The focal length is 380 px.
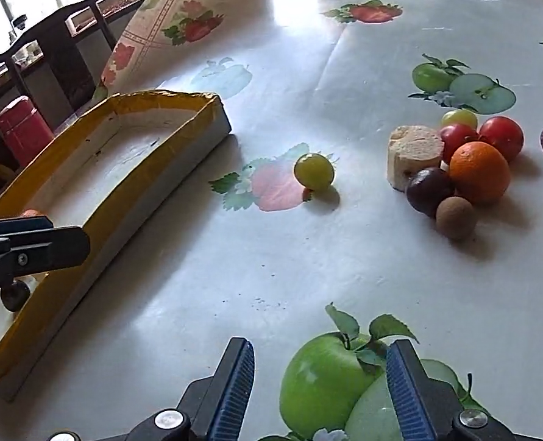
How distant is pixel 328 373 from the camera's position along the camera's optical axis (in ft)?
0.481

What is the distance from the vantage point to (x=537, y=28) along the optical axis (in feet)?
1.016

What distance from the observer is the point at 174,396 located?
0.161 metres

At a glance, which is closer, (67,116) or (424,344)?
(424,344)

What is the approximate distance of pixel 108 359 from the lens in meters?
0.191

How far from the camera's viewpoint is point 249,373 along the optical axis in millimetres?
108

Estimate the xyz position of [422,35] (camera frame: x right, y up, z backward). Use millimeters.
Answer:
(150, 198, -333)

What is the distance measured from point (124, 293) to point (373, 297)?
157 mm

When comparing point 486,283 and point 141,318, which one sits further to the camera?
point 141,318

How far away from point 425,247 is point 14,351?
255 mm

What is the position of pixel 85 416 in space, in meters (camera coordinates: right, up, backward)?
(-0.105, -0.102, -0.165)

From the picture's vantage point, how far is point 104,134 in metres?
0.406

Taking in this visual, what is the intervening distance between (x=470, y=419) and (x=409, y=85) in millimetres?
283

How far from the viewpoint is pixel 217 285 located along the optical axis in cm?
20.8

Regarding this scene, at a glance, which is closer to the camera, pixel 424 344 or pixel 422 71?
pixel 424 344

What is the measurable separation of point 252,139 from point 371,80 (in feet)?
0.381

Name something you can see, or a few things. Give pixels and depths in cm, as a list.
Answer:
- single green grape (312, 171): 23.4 cm
- dark grape (16, 296): 24.2 cm
- red cup (25, 128): 45.0 cm
- yellow-rimmed white tray (162, 156): 26.9 cm
- dark chair (58, 46): 105.4 cm

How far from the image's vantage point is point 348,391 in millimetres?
137
